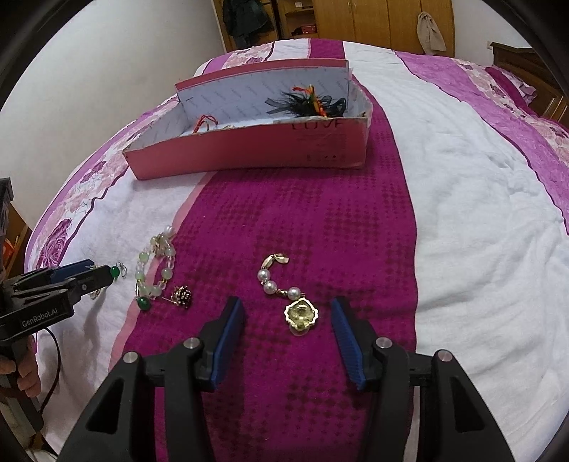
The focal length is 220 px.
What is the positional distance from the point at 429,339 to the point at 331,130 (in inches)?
6.29

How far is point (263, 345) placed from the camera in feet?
0.333

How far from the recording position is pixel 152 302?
12.7 cm

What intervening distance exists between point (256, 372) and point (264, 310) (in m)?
0.033

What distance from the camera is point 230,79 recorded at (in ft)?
0.806

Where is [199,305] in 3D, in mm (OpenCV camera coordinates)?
(-51, 35, 120)

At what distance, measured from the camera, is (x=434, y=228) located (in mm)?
124

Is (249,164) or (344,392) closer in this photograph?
(344,392)

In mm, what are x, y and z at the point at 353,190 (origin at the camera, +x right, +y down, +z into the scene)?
(52, -42, 157)

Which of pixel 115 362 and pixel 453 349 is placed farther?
pixel 115 362

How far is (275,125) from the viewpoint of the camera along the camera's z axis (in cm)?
15.4

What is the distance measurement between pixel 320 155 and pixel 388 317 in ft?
0.456

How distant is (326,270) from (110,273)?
17.8 centimetres

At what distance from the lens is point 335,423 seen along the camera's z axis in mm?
72

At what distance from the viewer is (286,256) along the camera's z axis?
130 mm

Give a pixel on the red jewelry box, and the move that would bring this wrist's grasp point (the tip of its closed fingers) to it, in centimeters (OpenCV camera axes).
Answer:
[256, 149], offset (-2.6, -12.1, 4.7)

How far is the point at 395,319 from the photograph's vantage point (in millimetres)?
98

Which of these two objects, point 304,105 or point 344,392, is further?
point 304,105

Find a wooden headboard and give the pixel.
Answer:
[526,67]
